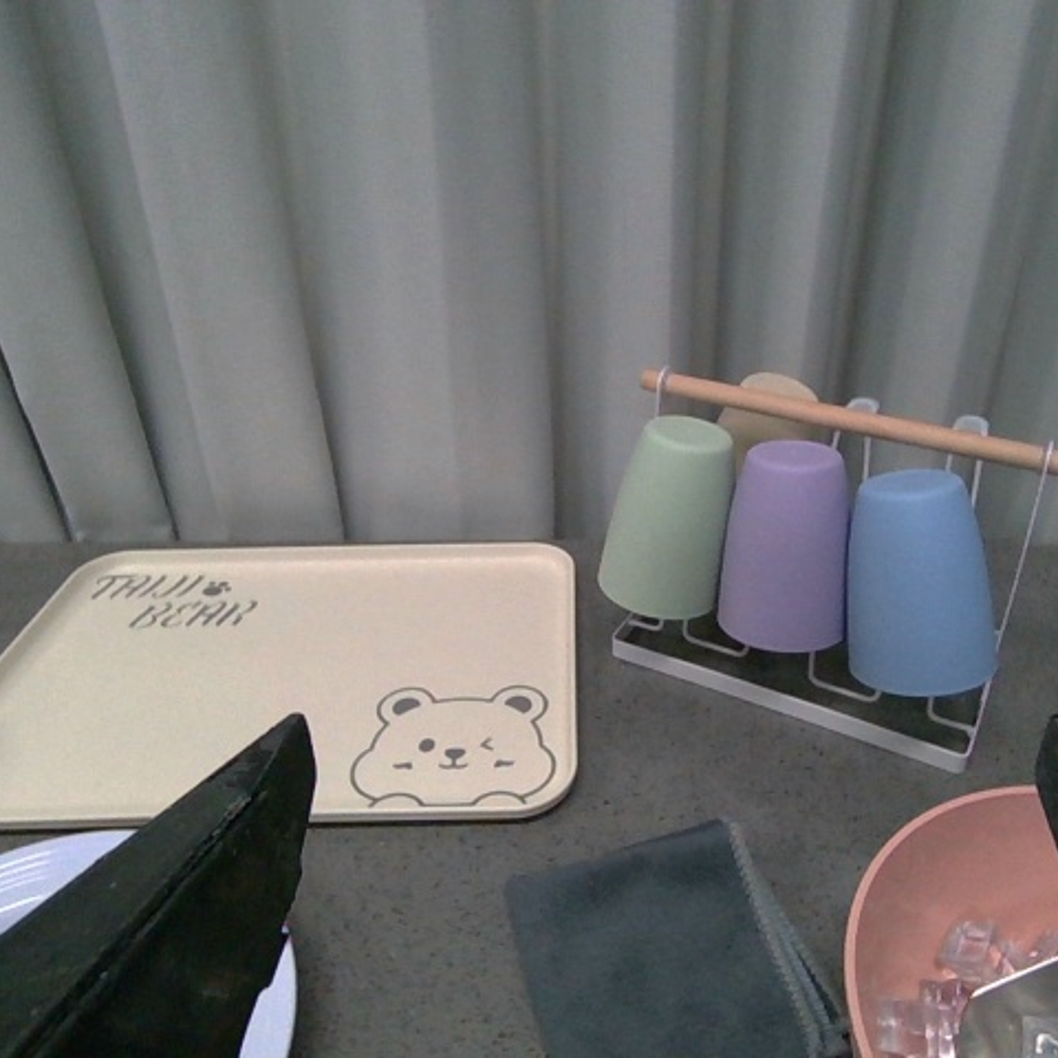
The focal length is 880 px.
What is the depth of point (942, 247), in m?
0.628
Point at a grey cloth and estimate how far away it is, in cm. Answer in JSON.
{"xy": [666, 948], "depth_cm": 39.5}
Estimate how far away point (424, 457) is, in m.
0.686
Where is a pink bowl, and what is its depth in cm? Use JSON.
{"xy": [962, 926], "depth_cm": 36.7}
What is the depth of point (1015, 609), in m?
0.647
